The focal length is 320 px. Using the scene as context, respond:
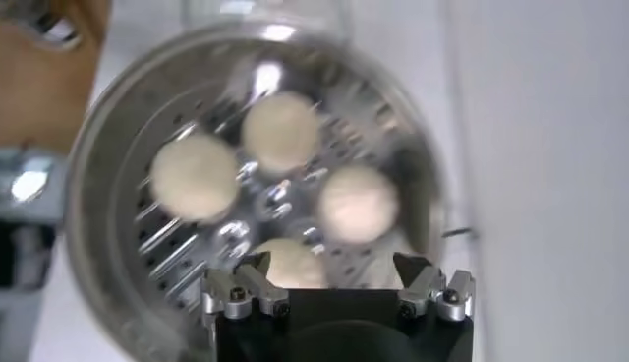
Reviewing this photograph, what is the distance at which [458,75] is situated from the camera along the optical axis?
23.51 inches

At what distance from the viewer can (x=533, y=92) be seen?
19.29 inches

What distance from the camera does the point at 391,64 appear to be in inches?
22.38

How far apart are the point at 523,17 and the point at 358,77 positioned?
353 millimetres

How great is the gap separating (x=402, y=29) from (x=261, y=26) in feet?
1.331

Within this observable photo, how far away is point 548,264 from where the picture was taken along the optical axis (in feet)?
1.619

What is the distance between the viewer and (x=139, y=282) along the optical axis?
266mm

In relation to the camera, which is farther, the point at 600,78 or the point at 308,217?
the point at 600,78

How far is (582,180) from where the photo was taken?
20.25 inches

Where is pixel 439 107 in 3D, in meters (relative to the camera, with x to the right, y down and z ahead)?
(0.215, -0.132, 0.568)

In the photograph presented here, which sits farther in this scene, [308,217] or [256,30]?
[308,217]

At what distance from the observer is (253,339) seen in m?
0.132

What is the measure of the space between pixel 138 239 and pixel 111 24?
0.384 meters

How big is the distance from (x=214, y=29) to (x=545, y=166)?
0.514 metres

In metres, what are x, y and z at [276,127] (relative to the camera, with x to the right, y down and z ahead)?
(-0.039, -0.052, 0.303)

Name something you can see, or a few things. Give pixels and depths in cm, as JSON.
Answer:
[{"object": "baozi", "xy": [359, 203], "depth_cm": 29.8}, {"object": "steamer", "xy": [89, 198], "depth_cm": 23.3}]

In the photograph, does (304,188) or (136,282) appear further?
(304,188)

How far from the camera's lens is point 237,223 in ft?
0.989
